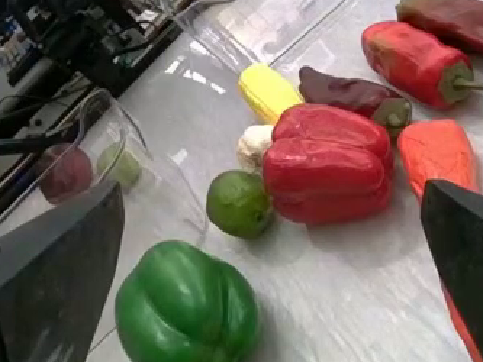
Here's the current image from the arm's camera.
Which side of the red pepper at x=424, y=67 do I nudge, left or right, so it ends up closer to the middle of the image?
Right
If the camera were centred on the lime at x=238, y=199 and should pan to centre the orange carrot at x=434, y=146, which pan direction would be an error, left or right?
Left
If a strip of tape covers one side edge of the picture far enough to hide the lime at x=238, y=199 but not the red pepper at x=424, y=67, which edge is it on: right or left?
Left
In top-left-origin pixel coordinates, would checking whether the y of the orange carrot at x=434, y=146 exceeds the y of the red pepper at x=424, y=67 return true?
Yes
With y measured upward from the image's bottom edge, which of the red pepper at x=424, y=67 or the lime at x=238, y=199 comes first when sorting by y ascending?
The lime
